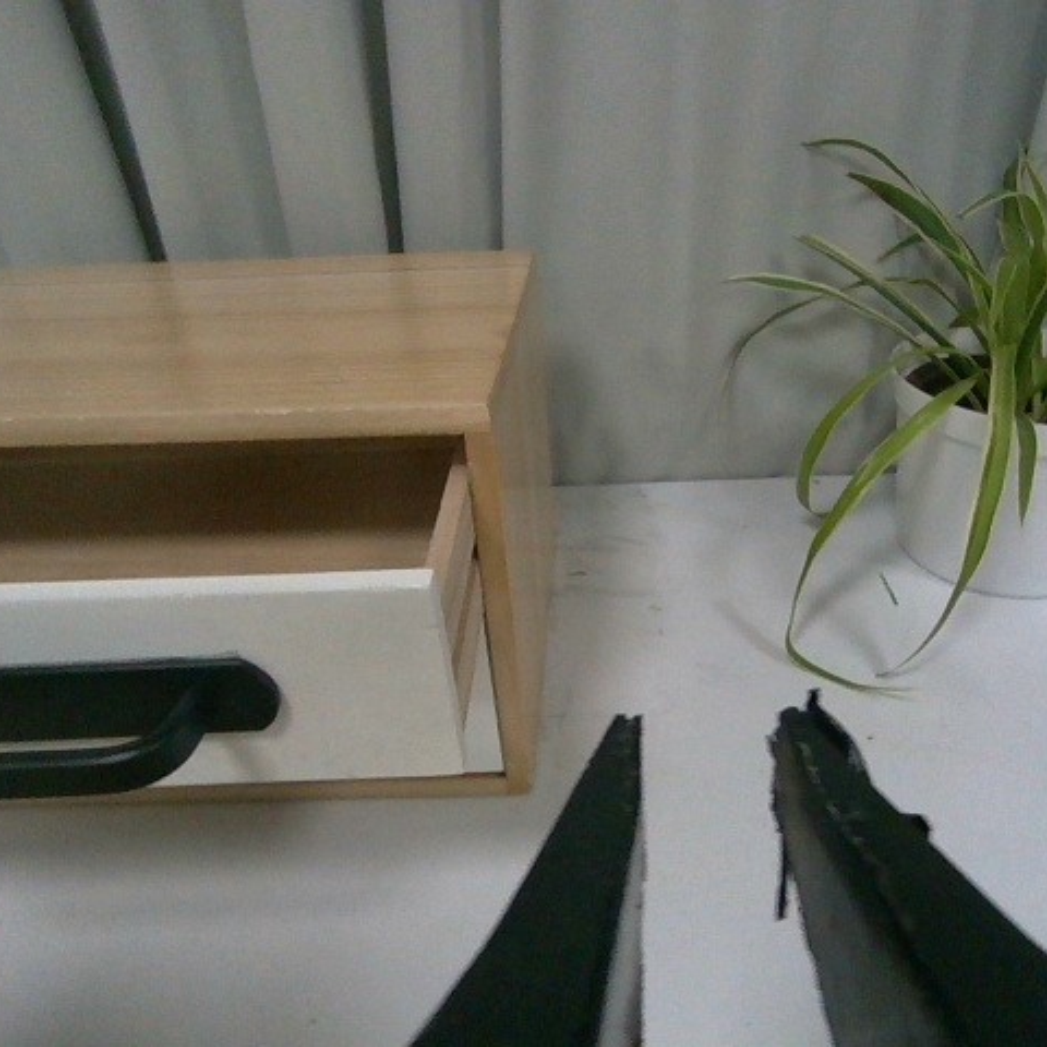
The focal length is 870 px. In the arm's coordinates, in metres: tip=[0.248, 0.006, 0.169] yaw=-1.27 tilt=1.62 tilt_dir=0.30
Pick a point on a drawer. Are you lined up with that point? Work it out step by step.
Drawer: at (339, 677)
Going straight down, the gripper lands: below the picture
Error right in the picture: about -0.090 m
Error up in the picture: about 0.136 m
Picture right, in the arm's axes = (cos(yaw), sin(yaw)) = (cos(-1.27), sin(-1.27)) = (0.296, -0.955)
Picture up, in the arm's axes = (-sin(yaw), cos(yaw)) = (0.955, 0.296)
Move = error right * picture right + error up * picture up = -0.090 * (0.296, -0.955) + 0.136 * (0.955, 0.296) = (0.103, 0.126) m
New position = tip + move = (0.248, 0.006) + (0.103, 0.126) = (0.351, 0.132) m
Length of the move = sqrt(0.103^2 + 0.126^2) = 0.163 m
Lined up (within 0.02 m)? 0.163 >= 0.02, so no
